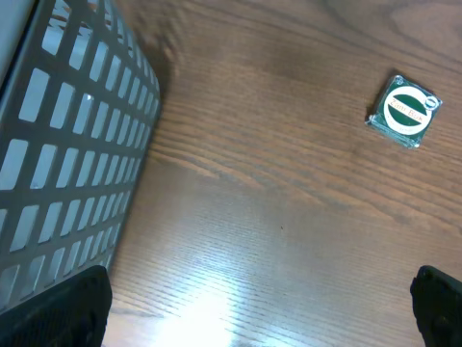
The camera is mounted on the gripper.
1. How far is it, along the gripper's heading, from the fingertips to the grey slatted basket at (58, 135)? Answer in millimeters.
About 105 mm along the axis.
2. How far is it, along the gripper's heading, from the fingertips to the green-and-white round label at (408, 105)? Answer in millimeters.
About 285 mm along the axis.
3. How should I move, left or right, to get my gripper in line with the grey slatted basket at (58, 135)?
Confirmed: left.
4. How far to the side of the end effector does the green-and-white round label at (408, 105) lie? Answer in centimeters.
From here, 17 cm right.
